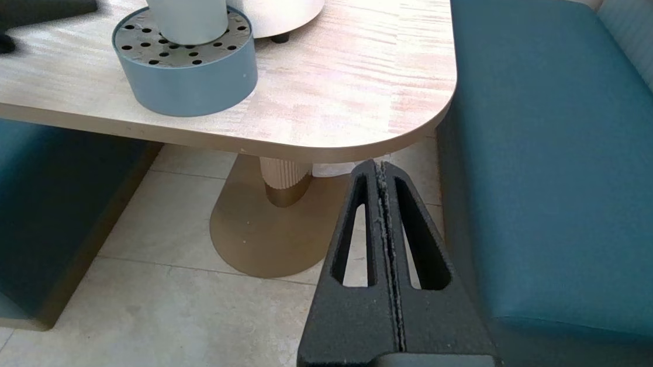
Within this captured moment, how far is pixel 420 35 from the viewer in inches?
17.76

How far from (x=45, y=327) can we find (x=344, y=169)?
2.931ft

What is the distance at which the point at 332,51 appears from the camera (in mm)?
420

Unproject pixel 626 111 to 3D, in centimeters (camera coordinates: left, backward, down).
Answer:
(-70.5, -84.5, -17.0)

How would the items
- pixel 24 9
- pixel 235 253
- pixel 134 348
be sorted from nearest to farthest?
1. pixel 24 9
2. pixel 134 348
3. pixel 235 253

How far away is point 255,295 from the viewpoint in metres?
0.978

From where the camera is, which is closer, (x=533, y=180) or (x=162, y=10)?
(x=162, y=10)

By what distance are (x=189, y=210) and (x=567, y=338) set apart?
39.13 inches

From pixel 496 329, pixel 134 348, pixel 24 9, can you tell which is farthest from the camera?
pixel 134 348

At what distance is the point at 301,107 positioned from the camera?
0.354 meters

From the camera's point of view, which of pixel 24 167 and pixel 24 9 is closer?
pixel 24 9

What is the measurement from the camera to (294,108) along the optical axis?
354 millimetres

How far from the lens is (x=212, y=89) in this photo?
1.079 ft

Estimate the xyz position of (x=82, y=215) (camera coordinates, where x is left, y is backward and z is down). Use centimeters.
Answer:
(59.9, -94.1, 7.9)

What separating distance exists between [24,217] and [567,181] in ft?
3.507

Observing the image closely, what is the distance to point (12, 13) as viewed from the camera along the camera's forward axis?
0.897ft

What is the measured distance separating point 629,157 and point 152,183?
1.273m

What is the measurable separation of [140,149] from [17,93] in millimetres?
841

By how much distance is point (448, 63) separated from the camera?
0.416 m

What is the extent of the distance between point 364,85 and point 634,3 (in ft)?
3.741

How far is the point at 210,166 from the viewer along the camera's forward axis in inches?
49.59

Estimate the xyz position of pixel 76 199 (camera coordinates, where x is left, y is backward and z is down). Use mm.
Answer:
(593, -910, 38)

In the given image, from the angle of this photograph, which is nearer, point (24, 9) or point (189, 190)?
point (24, 9)
